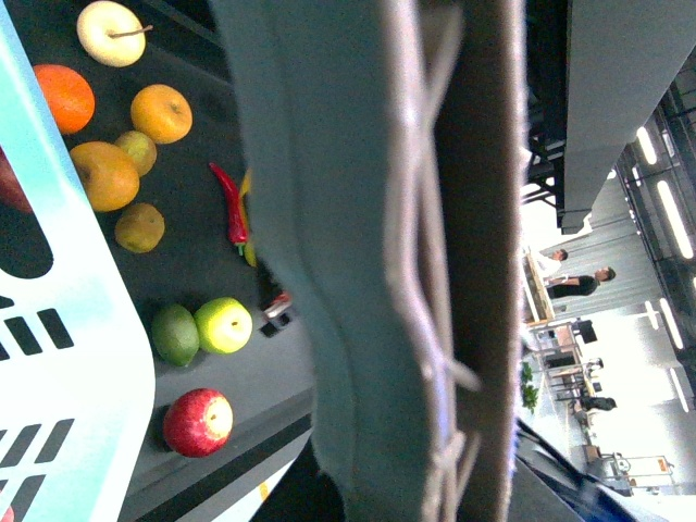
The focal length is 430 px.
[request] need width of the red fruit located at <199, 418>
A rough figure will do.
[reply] I'd estimate 0.08 m.
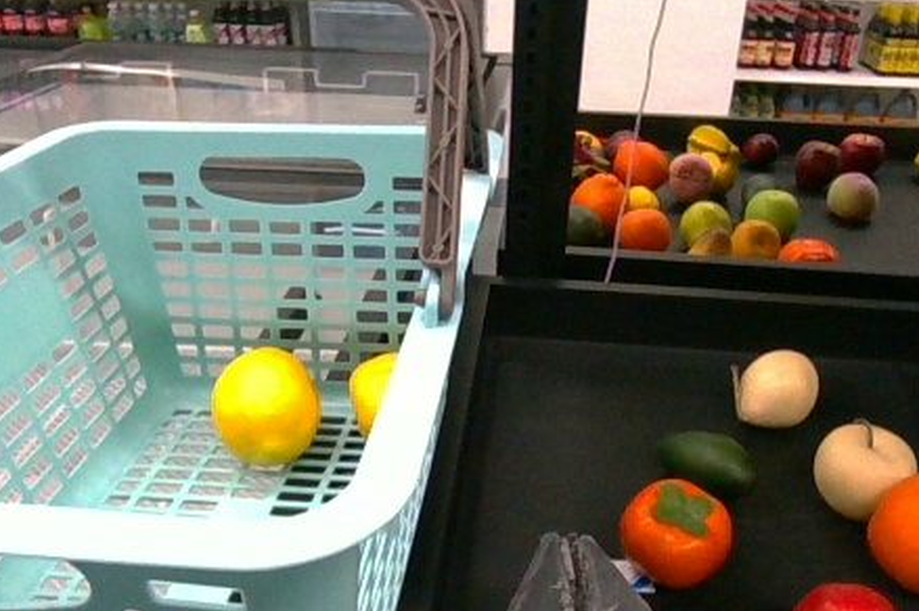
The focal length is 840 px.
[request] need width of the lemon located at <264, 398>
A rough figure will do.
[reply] I'd estimate 0.07 m.
